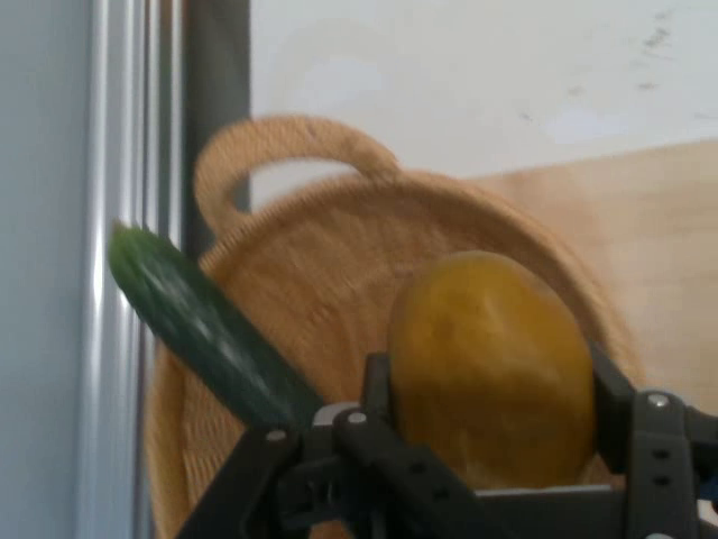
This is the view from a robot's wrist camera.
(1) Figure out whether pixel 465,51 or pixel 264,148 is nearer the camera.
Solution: pixel 264,148
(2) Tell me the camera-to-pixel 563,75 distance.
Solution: ~15.0 inches
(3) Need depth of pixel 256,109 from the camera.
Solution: ~18.5 inches
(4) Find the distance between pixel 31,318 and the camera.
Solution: ~20.0 inches
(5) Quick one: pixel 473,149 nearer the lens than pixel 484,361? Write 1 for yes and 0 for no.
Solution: 0
